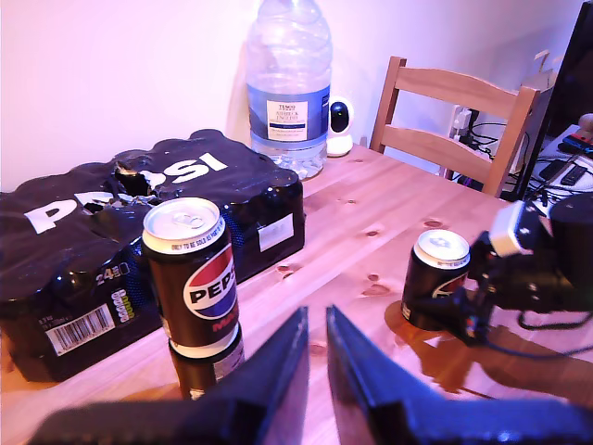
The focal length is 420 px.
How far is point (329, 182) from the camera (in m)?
0.82
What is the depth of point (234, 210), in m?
0.53
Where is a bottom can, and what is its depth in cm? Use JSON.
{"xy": [200, 366], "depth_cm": 36.2}
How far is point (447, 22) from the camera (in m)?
1.16
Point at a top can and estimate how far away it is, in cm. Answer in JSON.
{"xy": [182, 226], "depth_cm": 30.3}
